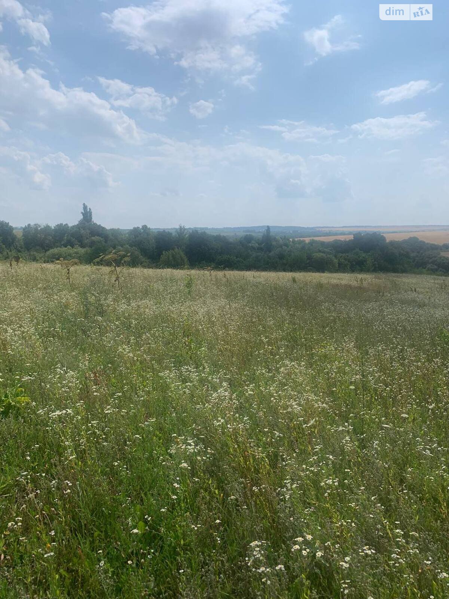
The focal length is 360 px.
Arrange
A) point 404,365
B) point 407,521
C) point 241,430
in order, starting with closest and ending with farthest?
point 407,521 < point 241,430 < point 404,365

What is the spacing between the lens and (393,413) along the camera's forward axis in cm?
435

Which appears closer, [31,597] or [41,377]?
[31,597]

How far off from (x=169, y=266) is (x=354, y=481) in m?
27.6

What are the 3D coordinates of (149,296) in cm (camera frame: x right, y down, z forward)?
(-219, -8, 1061)

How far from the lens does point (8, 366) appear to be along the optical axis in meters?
5.39

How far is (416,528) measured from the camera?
2.61 m

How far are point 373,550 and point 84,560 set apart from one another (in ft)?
6.19

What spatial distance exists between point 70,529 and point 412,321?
8.92 meters

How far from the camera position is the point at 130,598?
7.22 ft

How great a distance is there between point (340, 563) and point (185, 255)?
133ft

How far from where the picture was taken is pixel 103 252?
110 feet

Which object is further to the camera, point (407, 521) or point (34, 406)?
point (34, 406)

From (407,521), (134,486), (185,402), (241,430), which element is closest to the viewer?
(407,521)

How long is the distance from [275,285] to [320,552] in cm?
1317

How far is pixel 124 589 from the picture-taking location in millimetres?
2256

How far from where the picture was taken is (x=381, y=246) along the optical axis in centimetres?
5281

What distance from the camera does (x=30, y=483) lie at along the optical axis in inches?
117

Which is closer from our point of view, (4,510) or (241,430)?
(4,510)

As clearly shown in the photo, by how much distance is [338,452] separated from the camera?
343cm

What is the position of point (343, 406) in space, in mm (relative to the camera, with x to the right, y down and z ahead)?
(1500, 1349, 4574)

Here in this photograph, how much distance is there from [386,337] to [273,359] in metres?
2.90

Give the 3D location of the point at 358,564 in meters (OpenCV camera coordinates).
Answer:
(0.80, 1.59, 2.17)
